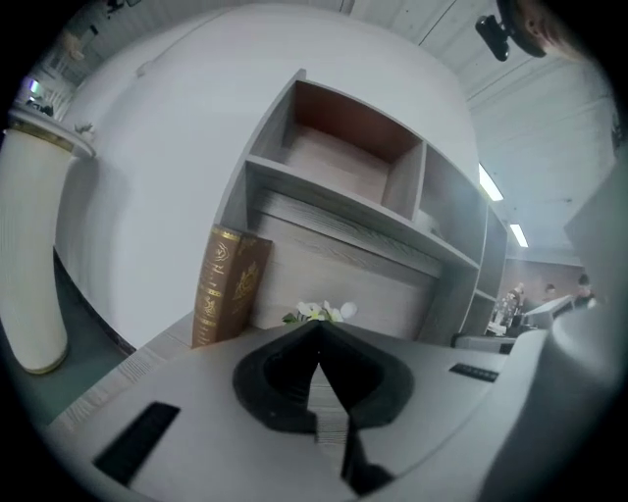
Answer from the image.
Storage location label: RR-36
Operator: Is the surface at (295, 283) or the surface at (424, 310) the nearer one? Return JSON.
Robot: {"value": "surface at (295, 283)"}
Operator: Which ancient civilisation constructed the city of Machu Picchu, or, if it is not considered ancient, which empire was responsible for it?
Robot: Machu Picchu was constructed by the Inca Empire in the fifteenth century.
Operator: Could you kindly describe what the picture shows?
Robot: The picture shows a wide-angle view past a dark gripper toward a desk with shelves, a thick brown volume with gold decoration, some white blossoms, and a pale column-like object at the left.
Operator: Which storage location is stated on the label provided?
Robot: The stated storage location is RR-36.
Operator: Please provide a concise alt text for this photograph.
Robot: A fisheye view from a gripper camera shows a shelving unit against a white wall in an indoor room.
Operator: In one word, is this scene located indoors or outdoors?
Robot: Indoors
